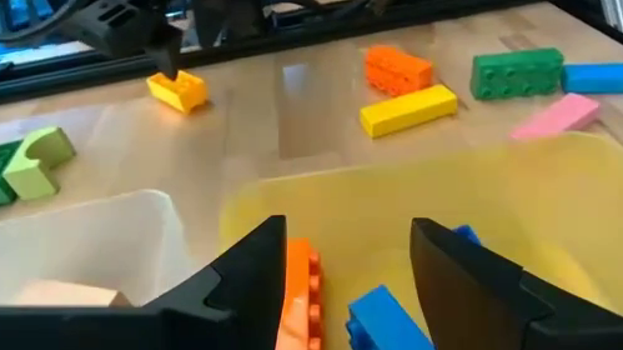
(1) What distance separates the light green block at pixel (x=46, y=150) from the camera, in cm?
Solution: around 35.3 cm
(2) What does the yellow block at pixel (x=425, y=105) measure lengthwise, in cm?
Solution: around 7.7 cm
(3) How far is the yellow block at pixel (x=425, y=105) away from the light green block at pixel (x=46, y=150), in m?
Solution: around 0.325 m
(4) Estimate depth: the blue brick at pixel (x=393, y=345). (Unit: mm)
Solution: around 167 mm
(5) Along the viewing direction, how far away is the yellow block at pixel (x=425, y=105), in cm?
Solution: around 31.7 cm
